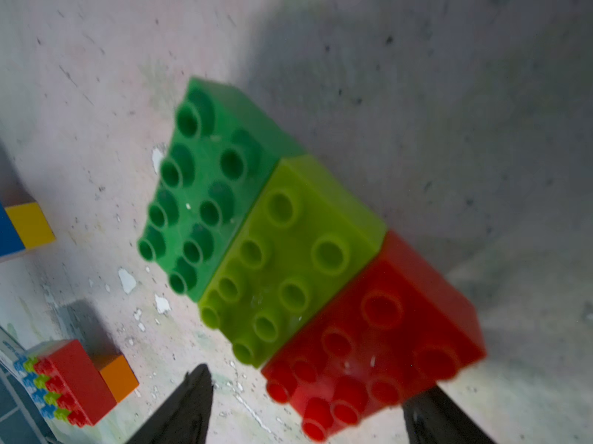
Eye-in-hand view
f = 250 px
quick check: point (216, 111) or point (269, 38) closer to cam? point (216, 111)
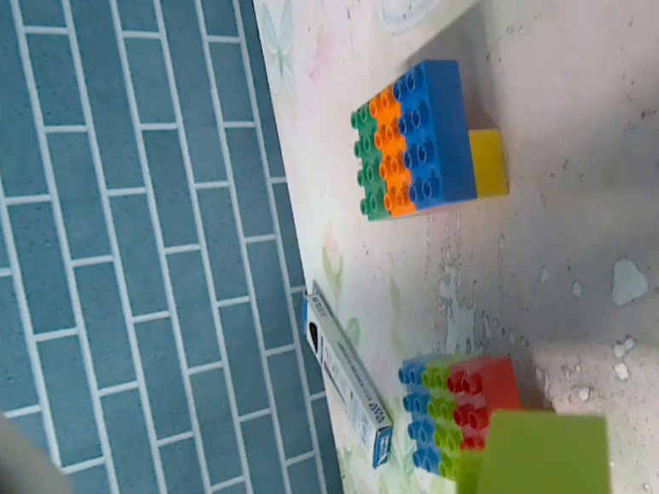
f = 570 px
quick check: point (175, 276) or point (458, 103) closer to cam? point (458, 103)
